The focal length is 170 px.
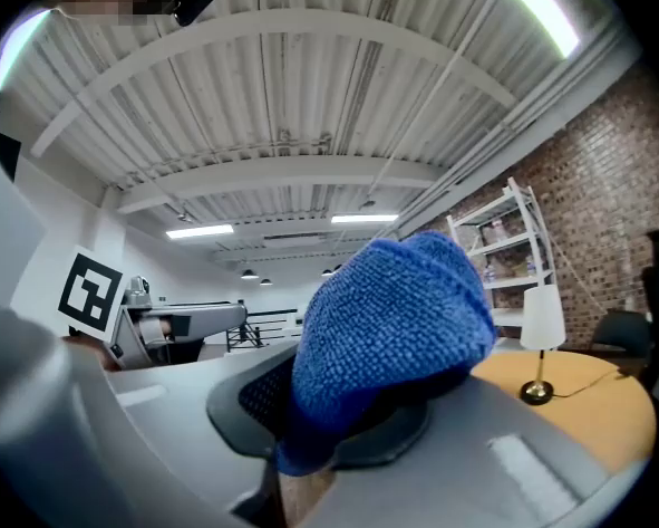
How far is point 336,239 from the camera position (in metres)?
4.41

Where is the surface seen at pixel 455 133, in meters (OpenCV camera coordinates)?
(1.659, -1.683, 1.553)

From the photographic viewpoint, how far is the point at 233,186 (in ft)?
5.67

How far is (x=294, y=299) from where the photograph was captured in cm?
446.4

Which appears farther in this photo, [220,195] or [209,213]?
[209,213]

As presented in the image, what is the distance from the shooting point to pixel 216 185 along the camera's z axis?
5.298 feet

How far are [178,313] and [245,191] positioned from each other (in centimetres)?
263.8

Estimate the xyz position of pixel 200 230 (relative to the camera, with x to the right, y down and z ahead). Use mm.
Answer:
(-1981, -506, 2162)

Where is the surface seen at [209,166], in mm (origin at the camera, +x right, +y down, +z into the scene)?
(-1439, -1162, 1574)

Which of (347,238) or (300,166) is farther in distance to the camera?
(347,238)

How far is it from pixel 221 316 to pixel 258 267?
15.270 feet

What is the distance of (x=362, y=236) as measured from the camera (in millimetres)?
4458

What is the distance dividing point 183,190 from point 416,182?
3.07m

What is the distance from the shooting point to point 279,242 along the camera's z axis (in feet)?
12.86

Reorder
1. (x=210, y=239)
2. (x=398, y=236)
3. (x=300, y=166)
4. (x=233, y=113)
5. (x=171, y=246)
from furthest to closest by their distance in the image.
(x=398, y=236) > (x=210, y=239) > (x=171, y=246) > (x=300, y=166) > (x=233, y=113)

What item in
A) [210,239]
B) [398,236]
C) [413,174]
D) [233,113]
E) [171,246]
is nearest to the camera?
[233,113]

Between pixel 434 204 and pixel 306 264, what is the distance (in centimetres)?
341.6

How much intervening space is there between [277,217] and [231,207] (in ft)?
3.09

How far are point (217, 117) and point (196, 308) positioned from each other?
1.92 meters

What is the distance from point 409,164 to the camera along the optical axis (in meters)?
2.12

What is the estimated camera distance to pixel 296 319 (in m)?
2.56

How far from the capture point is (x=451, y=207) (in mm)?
2427

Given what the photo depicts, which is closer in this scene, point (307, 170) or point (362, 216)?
point (307, 170)
